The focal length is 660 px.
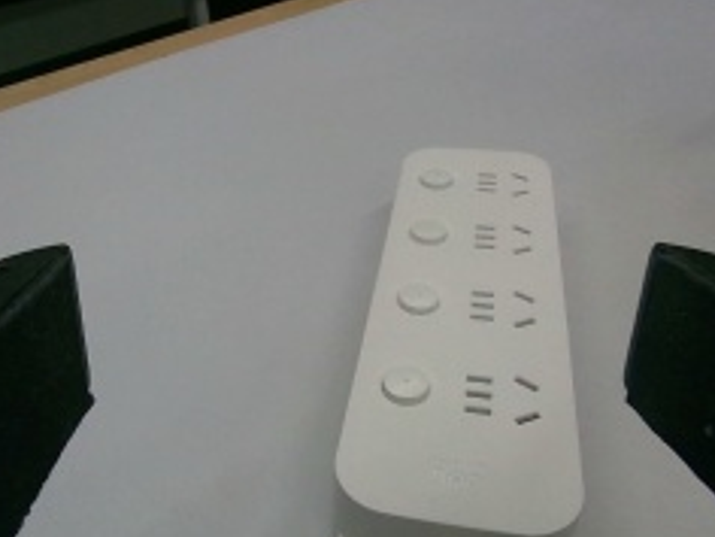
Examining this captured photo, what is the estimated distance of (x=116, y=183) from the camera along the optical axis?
1.240ft

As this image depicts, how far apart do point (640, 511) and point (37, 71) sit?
5.980ft

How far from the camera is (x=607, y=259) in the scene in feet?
1.01

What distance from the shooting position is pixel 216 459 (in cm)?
22.1

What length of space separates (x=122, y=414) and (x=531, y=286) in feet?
0.52

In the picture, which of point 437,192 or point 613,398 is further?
point 437,192

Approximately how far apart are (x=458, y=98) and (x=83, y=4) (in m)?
1.54

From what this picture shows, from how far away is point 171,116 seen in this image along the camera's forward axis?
449 millimetres

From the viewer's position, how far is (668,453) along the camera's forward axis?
0.22m

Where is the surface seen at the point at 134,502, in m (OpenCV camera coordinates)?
(-0.074, 0.077, 0.208)

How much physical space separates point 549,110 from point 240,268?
0.24 meters

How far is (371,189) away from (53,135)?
22.7cm

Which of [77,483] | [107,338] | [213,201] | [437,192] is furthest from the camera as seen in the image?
[213,201]

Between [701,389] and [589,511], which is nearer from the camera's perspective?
[701,389]

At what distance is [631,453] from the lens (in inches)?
8.74

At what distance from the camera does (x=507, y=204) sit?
11.38 inches

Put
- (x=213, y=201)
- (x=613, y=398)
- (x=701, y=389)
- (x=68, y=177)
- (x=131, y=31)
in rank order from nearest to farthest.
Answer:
(x=701, y=389)
(x=613, y=398)
(x=213, y=201)
(x=68, y=177)
(x=131, y=31)

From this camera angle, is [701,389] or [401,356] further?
[401,356]

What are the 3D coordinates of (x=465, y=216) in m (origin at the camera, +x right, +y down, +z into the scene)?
(0.045, -0.021, 0.283)

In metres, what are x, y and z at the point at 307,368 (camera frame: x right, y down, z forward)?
(-0.020, 0.039, 0.256)

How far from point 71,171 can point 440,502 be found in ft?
1.04

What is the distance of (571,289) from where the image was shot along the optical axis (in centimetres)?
29.1

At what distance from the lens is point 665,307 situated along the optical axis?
0.313 feet
